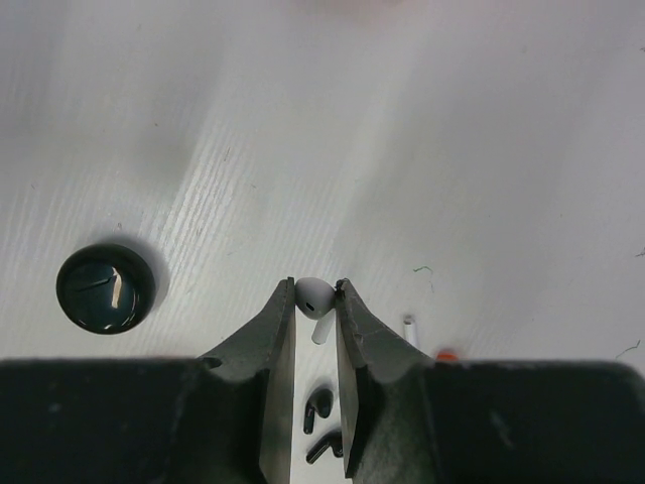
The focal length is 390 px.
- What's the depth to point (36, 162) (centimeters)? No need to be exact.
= 20
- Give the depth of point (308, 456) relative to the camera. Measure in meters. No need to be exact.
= 0.24
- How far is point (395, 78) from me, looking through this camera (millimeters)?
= 199
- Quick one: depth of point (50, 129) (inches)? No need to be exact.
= 8
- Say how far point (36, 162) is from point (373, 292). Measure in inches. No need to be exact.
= 8
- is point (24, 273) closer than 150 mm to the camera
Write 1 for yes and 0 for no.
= 0
